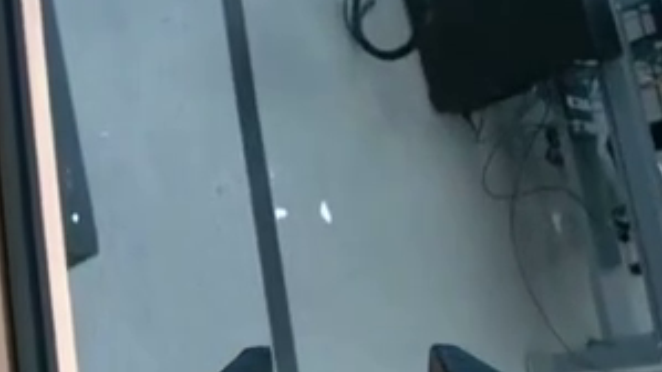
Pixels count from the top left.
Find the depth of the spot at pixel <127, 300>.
141.3 centimeters

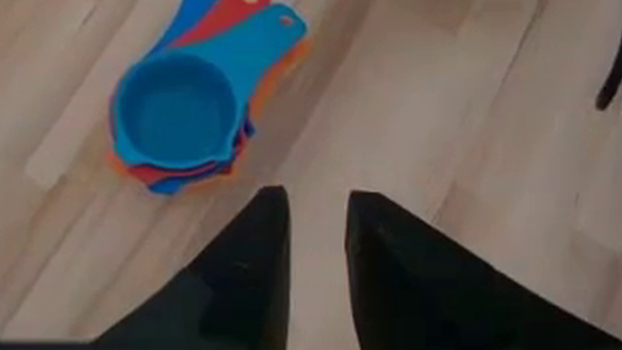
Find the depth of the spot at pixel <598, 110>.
51.5 centimeters

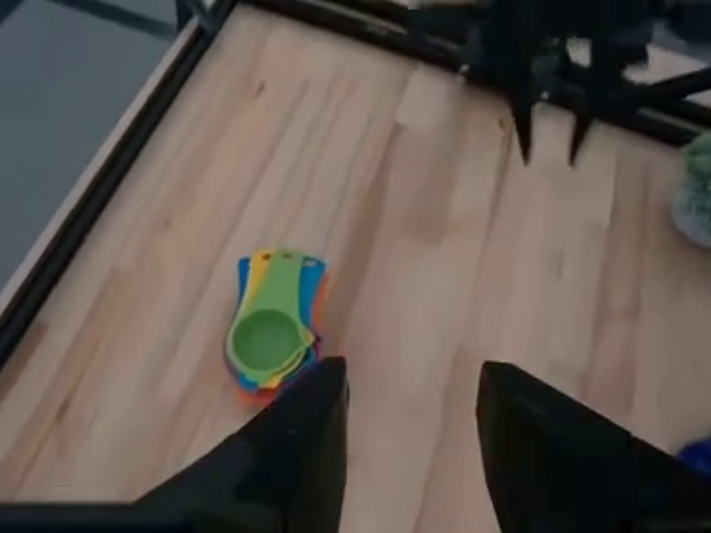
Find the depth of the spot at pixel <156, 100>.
71.9 centimeters

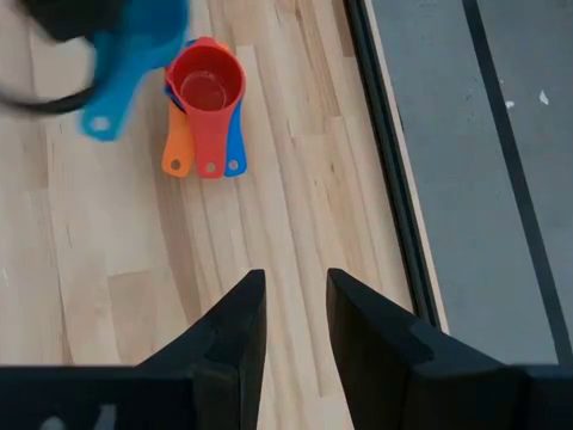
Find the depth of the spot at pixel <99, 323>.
39.0 centimeters

